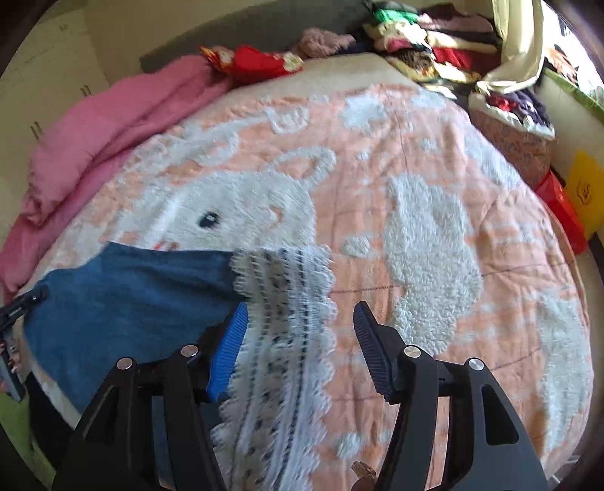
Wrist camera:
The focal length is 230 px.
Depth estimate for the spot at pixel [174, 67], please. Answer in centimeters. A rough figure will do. 62 cm
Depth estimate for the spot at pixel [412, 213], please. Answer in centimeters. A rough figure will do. 19 cm
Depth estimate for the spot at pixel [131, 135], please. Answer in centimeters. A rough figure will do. 53 cm
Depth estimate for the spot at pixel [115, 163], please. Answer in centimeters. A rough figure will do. 54 cm
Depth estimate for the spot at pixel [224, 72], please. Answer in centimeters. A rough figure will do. 80 cm
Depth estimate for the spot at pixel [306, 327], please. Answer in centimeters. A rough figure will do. 13 cm
